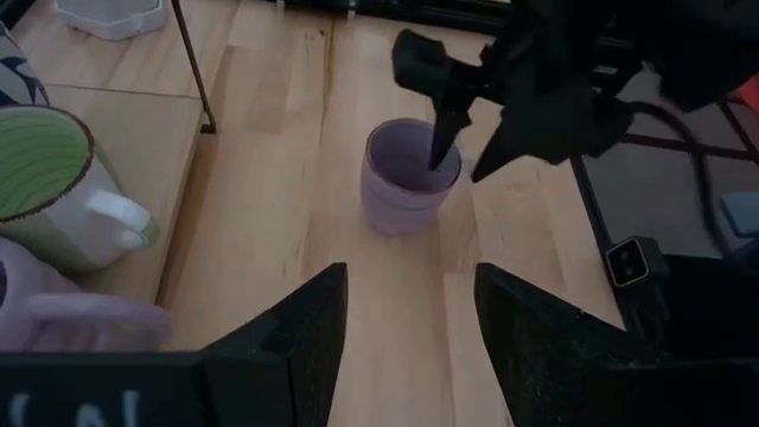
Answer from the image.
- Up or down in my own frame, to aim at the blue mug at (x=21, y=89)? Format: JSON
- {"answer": "up"}
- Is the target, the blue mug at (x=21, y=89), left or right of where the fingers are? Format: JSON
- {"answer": "left"}
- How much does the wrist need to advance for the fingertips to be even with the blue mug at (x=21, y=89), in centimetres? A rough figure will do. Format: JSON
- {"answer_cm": 21}
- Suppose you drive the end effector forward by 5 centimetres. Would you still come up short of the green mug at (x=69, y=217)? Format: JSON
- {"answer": true}
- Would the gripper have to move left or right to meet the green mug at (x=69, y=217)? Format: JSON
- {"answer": "left"}
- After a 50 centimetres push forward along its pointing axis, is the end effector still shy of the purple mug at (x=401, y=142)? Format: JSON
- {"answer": false}
